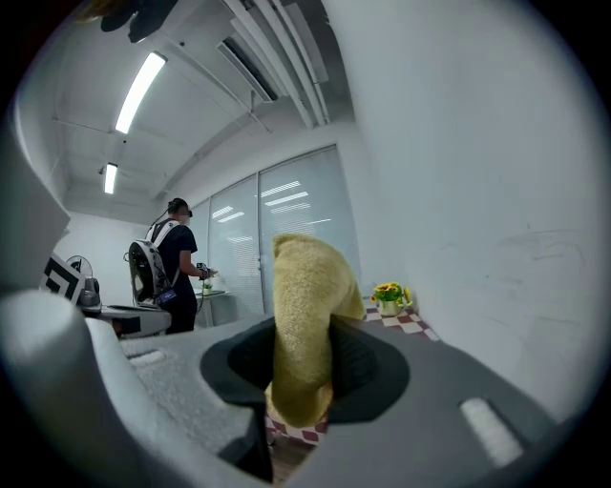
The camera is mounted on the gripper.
cloth position in the image ... (306, 314)
